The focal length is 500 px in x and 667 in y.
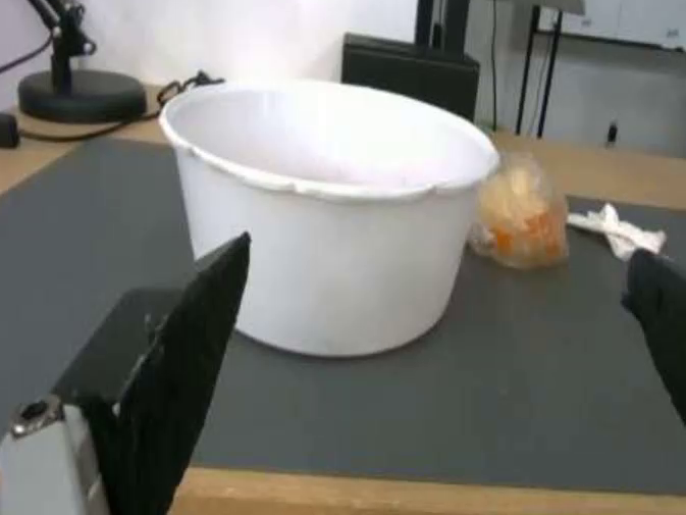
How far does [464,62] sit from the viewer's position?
693 mm

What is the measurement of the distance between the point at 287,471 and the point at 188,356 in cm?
16.0

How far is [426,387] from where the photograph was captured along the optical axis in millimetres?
297

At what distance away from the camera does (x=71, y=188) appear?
0.480 metres

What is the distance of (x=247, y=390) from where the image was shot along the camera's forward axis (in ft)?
0.935

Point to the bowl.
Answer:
[329, 213]

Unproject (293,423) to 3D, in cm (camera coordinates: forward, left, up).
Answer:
(26.9, 2.6, -6.7)

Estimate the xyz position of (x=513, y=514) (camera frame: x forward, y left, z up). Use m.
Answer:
(0.235, -0.085, -0.096)

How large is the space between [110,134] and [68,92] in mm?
81

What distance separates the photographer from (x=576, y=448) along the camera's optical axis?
0.265 m

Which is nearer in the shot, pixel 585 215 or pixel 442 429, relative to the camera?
pixel 442 429

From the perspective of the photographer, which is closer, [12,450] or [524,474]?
[12,450]

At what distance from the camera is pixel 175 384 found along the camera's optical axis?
0.318 ft

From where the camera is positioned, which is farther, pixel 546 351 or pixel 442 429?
pixel 546 351

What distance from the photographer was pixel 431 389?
0.971 feet

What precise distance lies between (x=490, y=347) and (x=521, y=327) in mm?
36

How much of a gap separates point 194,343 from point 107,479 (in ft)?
0.086

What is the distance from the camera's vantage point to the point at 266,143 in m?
0.433
